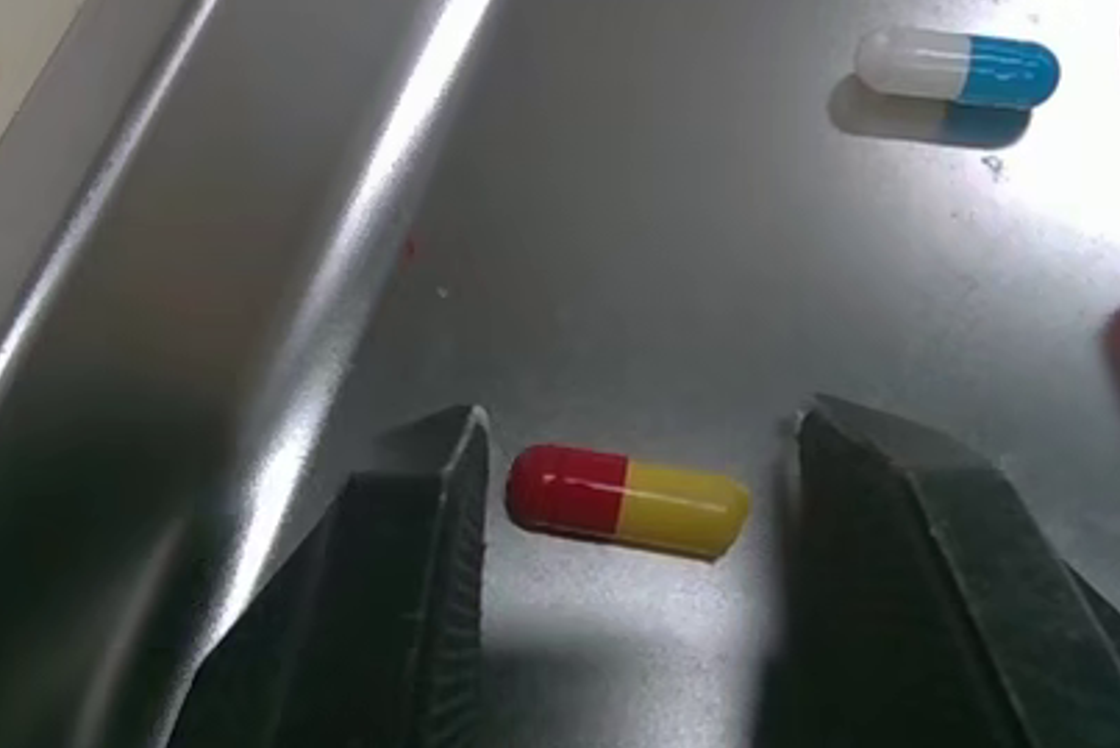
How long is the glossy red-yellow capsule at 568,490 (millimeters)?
Around 22 mm, longest side.
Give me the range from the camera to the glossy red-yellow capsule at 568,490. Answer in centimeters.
Depth: 9.9 cm.
